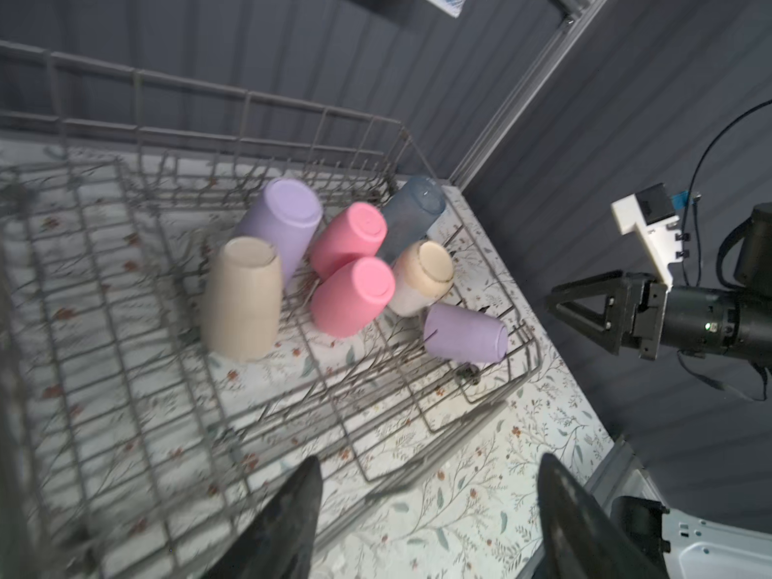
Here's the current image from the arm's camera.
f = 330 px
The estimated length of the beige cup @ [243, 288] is 4.7 in.
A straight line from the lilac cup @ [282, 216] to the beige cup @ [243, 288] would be 2.9 in long.
